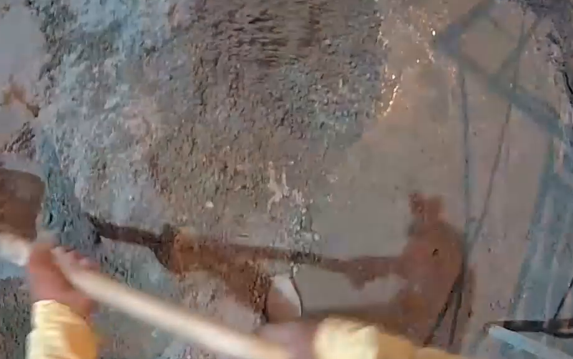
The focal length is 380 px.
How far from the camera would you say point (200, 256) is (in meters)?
0.81

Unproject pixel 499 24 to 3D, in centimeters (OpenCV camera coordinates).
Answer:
(92.6, -66.3, 135.3)

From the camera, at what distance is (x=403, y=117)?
3.927ft

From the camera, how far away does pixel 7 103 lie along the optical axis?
2.209 ft

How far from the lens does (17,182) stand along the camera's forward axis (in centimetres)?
54.4

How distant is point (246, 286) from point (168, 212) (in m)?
0.33

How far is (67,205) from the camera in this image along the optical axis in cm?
83.1

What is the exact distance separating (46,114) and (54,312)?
22.07 inches

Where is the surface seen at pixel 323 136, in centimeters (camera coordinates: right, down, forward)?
(10.4, -12.0, 106.5)

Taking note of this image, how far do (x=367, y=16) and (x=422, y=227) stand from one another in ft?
2.28

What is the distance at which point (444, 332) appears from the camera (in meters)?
1.20

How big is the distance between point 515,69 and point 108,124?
1.52 m

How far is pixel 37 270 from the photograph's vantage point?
0.41m

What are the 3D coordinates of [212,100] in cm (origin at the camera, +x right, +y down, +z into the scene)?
(-15.6, -17.1, 79.5)

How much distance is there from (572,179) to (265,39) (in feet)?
4.92

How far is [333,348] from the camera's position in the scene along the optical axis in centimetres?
39.2

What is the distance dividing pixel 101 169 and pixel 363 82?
0.80 meters

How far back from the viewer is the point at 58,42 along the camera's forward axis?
79.7cm

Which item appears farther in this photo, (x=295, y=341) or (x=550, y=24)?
(x=550, y=24)
